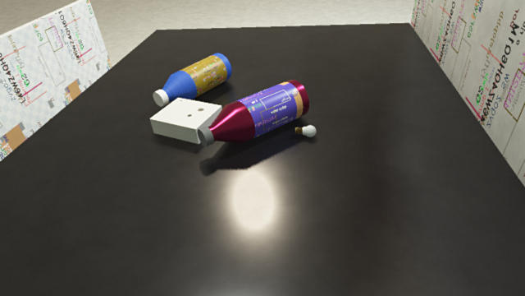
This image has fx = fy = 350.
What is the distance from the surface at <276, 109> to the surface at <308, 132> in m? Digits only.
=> 0.07
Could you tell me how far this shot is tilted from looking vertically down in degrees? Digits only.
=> 54
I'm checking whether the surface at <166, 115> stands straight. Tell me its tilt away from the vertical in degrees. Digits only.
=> 90
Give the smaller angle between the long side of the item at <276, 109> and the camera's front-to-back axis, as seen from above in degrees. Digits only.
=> 57
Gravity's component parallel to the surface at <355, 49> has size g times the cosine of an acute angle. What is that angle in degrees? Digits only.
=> 90
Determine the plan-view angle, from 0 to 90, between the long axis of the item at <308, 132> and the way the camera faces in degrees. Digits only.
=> 78
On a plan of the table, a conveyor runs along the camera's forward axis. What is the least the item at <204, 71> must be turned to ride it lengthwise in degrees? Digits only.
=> 40
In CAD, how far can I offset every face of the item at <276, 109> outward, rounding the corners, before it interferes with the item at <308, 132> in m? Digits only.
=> 0.02
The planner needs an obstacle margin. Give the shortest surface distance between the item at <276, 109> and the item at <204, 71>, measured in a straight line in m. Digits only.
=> 0.13
